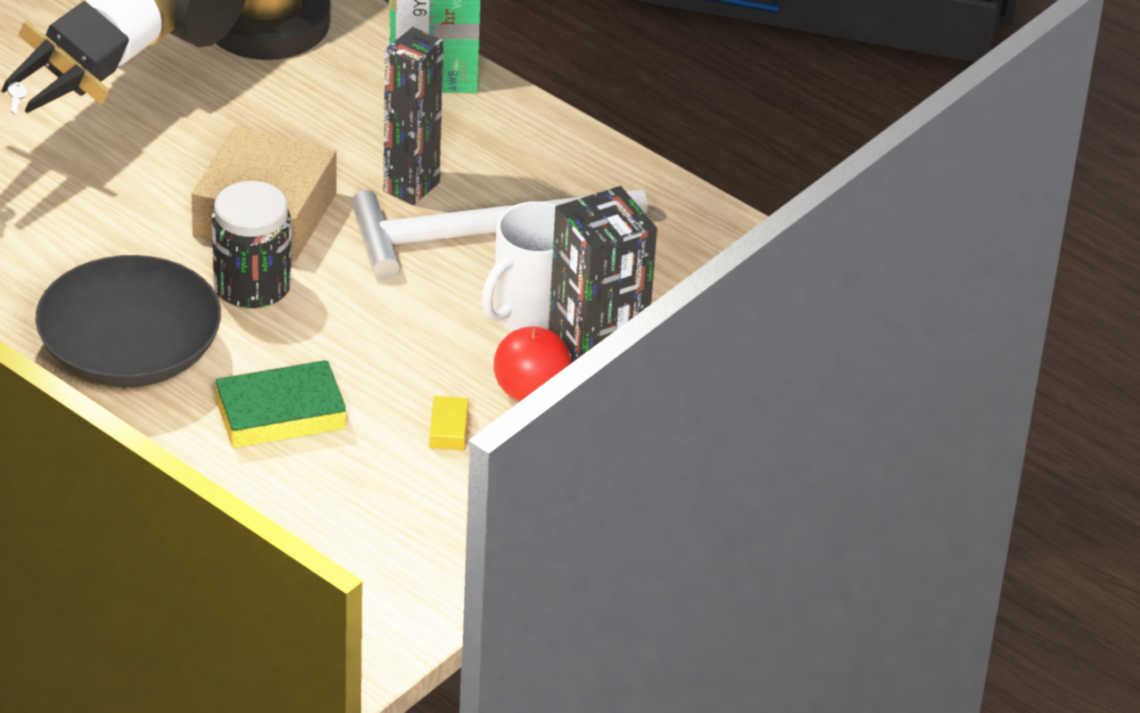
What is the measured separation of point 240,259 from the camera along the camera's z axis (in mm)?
3566

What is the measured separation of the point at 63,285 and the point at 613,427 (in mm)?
811

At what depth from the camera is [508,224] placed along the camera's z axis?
359.1cm

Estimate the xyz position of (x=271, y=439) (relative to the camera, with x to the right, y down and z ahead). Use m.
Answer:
(-0.282, 0.079, 3.469)

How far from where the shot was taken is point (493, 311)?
3.565m

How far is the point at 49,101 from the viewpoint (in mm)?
3651

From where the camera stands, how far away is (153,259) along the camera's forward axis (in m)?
3.590

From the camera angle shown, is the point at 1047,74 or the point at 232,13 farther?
the point at 232,13

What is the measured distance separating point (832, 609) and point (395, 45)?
70.7 centimetres

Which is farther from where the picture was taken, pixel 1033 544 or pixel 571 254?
pixel 1033 544

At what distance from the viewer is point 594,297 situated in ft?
11.373

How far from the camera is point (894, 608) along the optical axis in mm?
3617

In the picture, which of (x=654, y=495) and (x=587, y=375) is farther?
(x=654, y=495)

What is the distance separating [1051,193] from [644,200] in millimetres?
478

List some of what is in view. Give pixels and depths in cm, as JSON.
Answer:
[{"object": "box", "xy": [599, 267], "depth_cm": 344.5}, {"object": "jar", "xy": [251, 244], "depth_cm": 355.3}]

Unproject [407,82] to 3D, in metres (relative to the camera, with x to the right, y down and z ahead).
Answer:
(-0.161, -0.272, 3.646)

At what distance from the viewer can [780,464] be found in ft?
10.656
